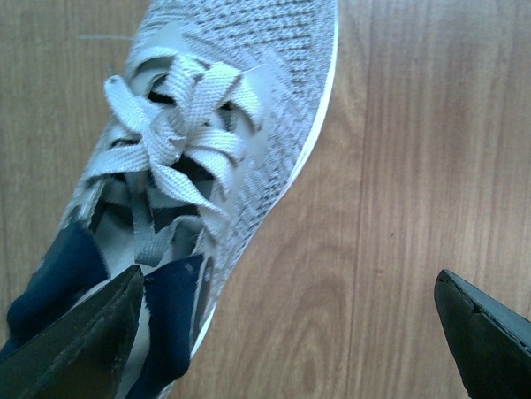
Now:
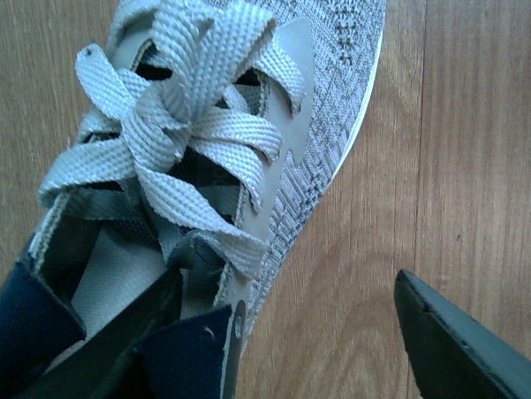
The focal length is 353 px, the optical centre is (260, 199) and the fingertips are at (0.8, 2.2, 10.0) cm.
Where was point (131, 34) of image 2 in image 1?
[143, 71]
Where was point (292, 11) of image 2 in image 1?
[258, 59]
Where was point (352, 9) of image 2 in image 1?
[303, 57]
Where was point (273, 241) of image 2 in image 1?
[237, 224]
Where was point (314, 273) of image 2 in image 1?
[275, 260]
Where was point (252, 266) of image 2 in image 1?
[221, 232]
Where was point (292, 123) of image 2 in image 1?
[254, 138]
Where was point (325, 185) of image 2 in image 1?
[282, 186]
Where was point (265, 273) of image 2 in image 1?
[231, 248]
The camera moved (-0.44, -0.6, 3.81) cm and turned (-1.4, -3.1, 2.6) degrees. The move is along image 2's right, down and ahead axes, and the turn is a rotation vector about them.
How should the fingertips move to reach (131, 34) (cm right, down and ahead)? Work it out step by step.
Same point in image 1: (143, 71)
Lens distortion: small
Without the rotation = (143, 71) rotated by (1.4, 3.1, -2.6) degrees = (157, 68)
Shift in y = 68 - 34 = 34 px
Pixels from centre = 68 - 199 = -131 px
Depth = (focal length * move down - pixels from centre * move ahead) / shift = (353 * (-0.6) - (-131) * 3.81) / 34 = (-211.8 - (-499.11)) / 34 = 287.31 / 34 = 8.5 cm
Right of the camera = (x - centre x) * depth / focal length = (131 - 260) * 8.5 / 353 = -3.1 cm
Down from the camera = (y - centre y) * depth / focal length = (34 - 199) * 8.5 / 353 = -4.0 cm
From the fingertips = (right, down, depth) - fingertips = (-3.1, -4.0, 8.5) - (0.8, 2.2, 10.0) = (-3.9, -6.2, -1.5) cm
Between the fingers? no
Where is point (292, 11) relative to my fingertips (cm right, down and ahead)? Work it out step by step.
Same point in image 1: (258, 59)
Lens distortion: small
Without the rotation = (258, 59) rotated by (1.4, 3.1, -2.6) degrees = (271, 49)
Shift in y = 49 - 11 = 38 px
Pixels from centre = 49 - 199 = -150 px
Depth = (focal length * move down - pixels from centre * move ahead) / shift = (353 * (-0.6) - (-150) * 3.81) / 38 = (-211.8 - (-571.5)) / 38 = 359.7 / 38 = 9.5 cm
Right of the camera = (x - centre x) * depth / focal length = (292 - 260) * 9.5 / 353 = 0.9 cm
Down from the camera = (y - centre y) * depth / focal length = (11 - 199) * 9.5 / 353 = -5.1 cm
From the fingertips = (right, down, depth) - fingertips = (0.9, -5.1, 9.5) - (0.8, 2.2, 10.0) = (0.1, -7.3, -0.5) cm
Between the fingers? no
